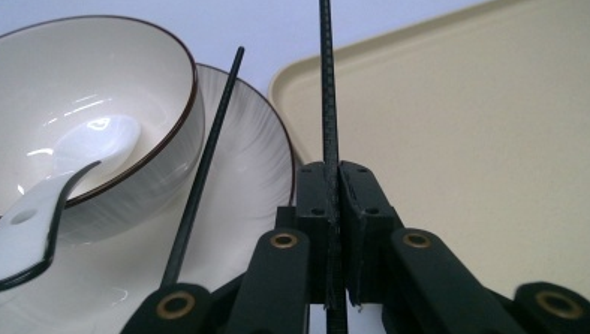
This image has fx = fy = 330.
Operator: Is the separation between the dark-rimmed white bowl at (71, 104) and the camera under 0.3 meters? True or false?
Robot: true
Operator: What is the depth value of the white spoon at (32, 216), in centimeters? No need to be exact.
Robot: About 9 centimeters from the camera.
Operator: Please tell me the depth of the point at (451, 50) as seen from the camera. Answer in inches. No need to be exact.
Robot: Somewhere near 10 inches.
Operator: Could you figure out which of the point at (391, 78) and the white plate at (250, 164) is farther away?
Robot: I think the point at (391, 78).
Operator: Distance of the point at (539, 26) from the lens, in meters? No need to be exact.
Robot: It's about 0.27 meters away.
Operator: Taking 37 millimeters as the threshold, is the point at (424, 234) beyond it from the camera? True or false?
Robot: true
